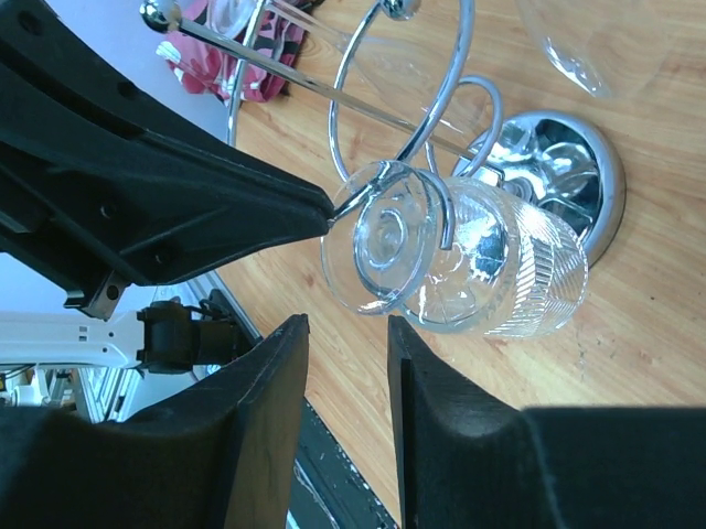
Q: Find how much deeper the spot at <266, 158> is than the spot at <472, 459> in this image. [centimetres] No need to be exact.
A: roughly 64 cm
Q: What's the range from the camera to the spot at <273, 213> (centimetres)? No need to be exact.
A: roughly 17 cm
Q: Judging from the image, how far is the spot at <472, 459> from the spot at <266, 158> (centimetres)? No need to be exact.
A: roughly 68 cm
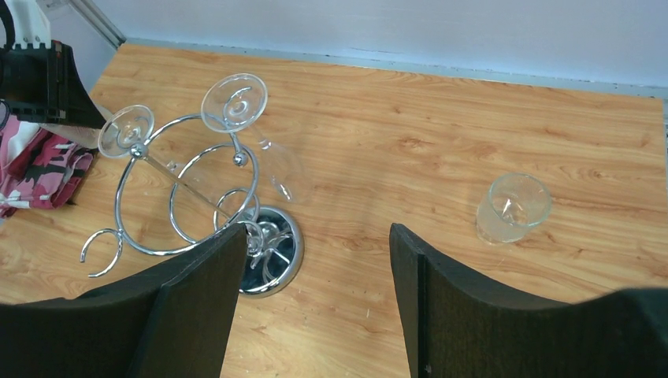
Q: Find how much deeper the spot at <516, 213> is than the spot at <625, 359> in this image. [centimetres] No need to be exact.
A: roughly 42 cm
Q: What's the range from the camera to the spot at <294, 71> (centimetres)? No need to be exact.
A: roughly 69 cm
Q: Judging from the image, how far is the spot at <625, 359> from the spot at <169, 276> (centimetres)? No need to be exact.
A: roughly 9 cm
